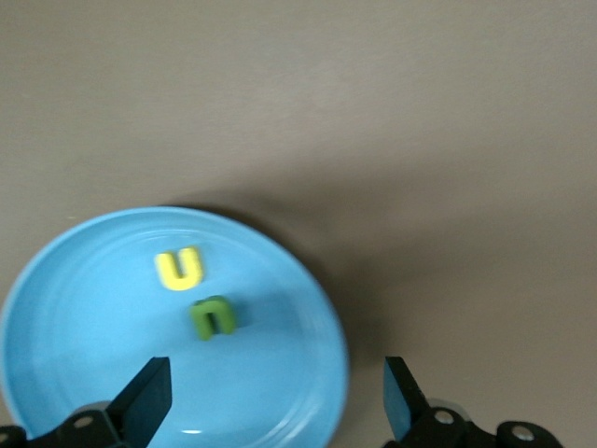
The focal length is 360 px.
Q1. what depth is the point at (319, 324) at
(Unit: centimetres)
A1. 20.8

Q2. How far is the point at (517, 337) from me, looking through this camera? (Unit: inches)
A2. 8.9

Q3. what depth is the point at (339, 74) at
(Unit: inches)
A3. 7.7

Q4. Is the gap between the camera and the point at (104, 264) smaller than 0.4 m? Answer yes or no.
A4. yes

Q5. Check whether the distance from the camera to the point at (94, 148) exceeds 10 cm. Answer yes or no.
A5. yes

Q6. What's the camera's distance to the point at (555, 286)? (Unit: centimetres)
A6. 22.0

